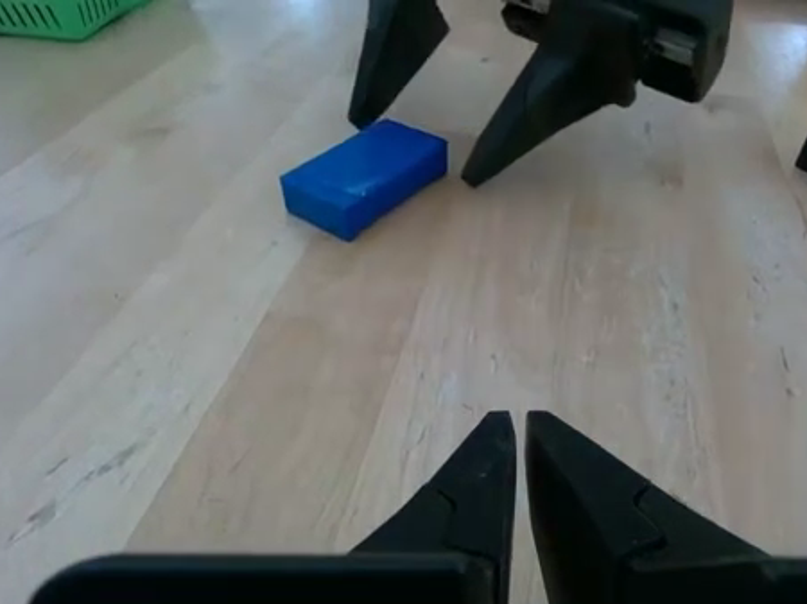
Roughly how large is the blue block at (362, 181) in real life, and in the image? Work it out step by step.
Physical span ~ 6.6 cm
Edges: (300, 217), (439, 139)
Span in the image = sqrt((439 - 300)**2 + (217 - 139)**2) = 159 px
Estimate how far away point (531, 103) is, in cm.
21.8
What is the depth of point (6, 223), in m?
0.217
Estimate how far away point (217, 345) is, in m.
0.177
